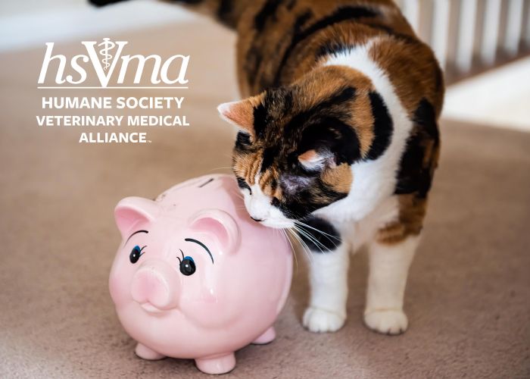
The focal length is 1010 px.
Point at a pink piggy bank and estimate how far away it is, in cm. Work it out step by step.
Pixel: (198, 274)
Edge pixels: (168, 189), (232, 368)
Apparent size = √((232 - 168)² + (368 - 189)²) = 190 px
Physical size ≈ 18.0 cm
Distance from the camera = focal length × physical size / apparent size = 1010 × 18.0 / 190 = 95.7 cm
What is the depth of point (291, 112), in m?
0.939
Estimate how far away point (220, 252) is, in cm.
95.1
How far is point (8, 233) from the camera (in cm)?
127.3
